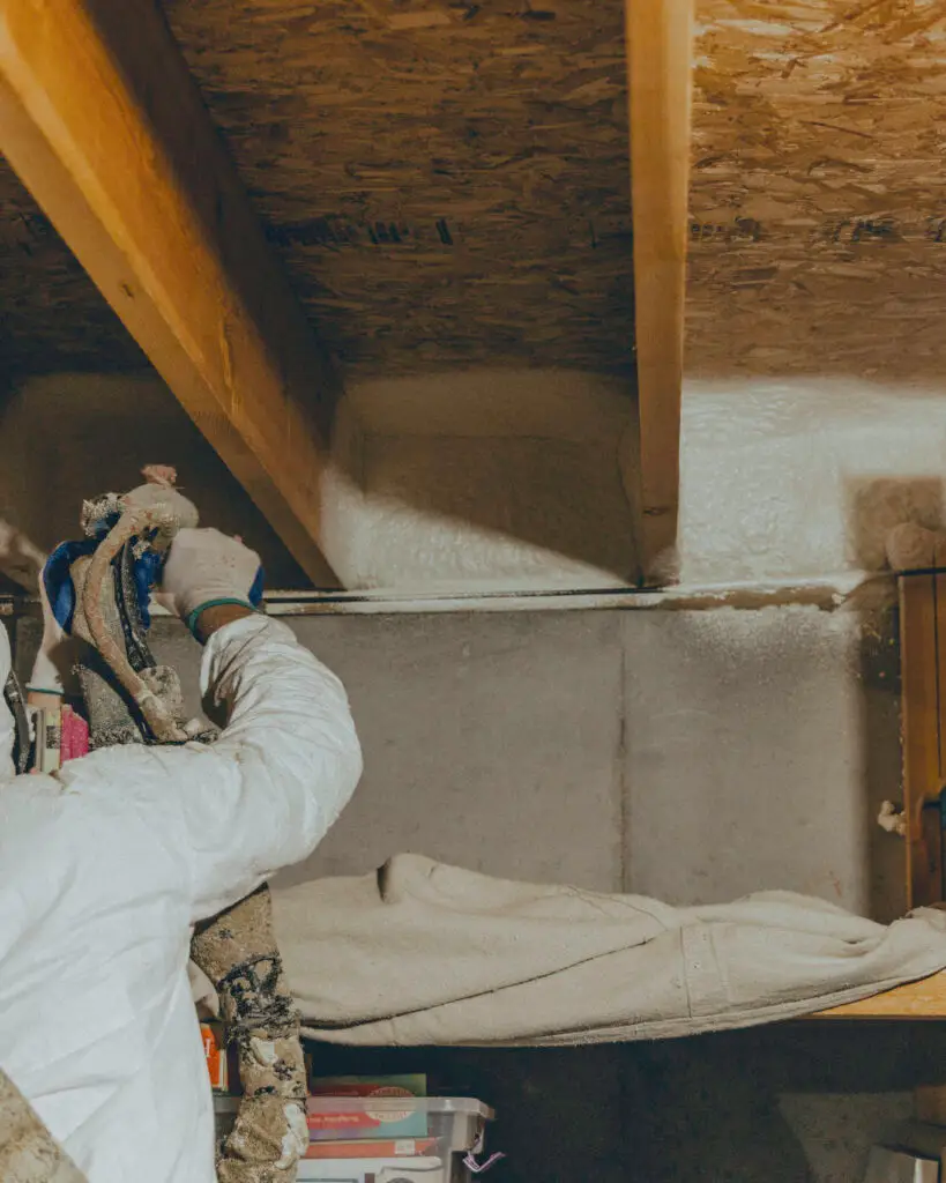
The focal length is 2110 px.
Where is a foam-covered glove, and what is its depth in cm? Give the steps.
Position in the image: (208, 574)
Edge pixels: (161, 583), (259, 564)
Size in pixels = √((259 − 161)² + (583 − 564)²) = 100 px
Actual size ≈ 12.1 cm
Distance from the camera = focal length × actual size ÷ size in pixels = 2110 × 12.1 ÷ 100 = 255.3 cm
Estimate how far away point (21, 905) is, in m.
2.00
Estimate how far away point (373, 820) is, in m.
3.31
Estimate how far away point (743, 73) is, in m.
2.46
